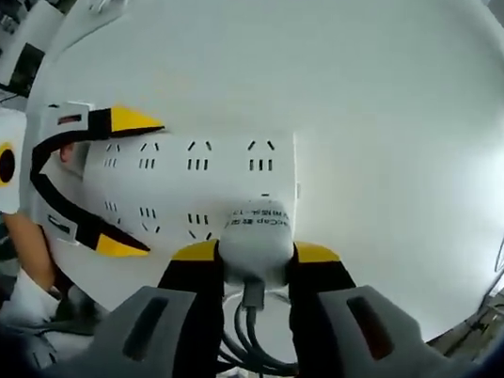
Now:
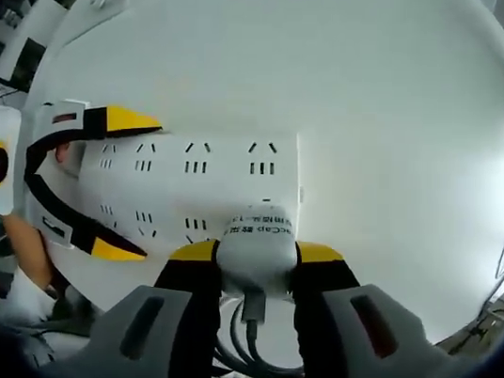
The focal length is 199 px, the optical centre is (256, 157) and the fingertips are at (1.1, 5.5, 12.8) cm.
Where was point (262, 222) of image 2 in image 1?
[261, 215]
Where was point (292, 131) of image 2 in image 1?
[290, 129]
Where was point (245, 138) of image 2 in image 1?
[244, 136]
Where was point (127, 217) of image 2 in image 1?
[131, 213]
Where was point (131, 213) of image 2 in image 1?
[134, 210]
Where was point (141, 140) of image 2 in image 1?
[144, 139]
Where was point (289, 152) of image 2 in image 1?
[286, 150]
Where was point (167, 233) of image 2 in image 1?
[170, 228]
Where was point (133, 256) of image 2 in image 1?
[137, 251]
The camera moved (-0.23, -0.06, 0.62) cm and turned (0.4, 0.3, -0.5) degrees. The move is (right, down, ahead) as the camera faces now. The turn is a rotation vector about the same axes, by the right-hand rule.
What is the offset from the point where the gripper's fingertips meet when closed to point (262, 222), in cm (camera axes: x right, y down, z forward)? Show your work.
Match in image 1: (261, 215)
Lens distortion: small
Corrected for the turn = (261, 215) rotated by (-0.4, -0.3, 0.5) degrees = (259, 217)
Disparity in y = 217 - 222 = -5 px, too small to triangulate
Estimated depth ≈ 10.6 cm
Right of the camera = (x - centre x) · depth / focal length = (262 - 256) · 10.6 / 199 = 0.3 cm
Down from the camera = (y - centre y) · depth / focal length = (222 - 157) · 10.6 / 199 = 3.5 cm
From the fingertips = (right, down, depth) - fingertips = (0.3, 3.5, 10.6) - (1.1, 5.5, 12.8) = (-0.8, -2.0, -2.2) cm
Between the fingers? no
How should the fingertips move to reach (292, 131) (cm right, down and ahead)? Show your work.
Match in image 1: (290, 129)
Lens distortion: small
Corrected for the turn = (290, 129) rotated by (-0.4, -0.3, 0.5) degrees = (289, 131)
Disparity in x = 289 - 292 = -3 px, too small to triangulate
Estimated depth ≈ 15.9 cm
Right of the camera = (x - centre x) · depth / focal length = (292 - 256) · 15.9 / 199 = 2.9 cm
Down from the camera = (y - centre y) · depth / focal length = (131 - 157) · 15.9 / 199 = -2.1 cm
From the fingertips = (right, down, depth) - fingertips = (2.9, -2.1, 15.9) - (1.1, 5.5, 12.8) = (1.8, -7.6, 3.1) cm
Between the fingers? no
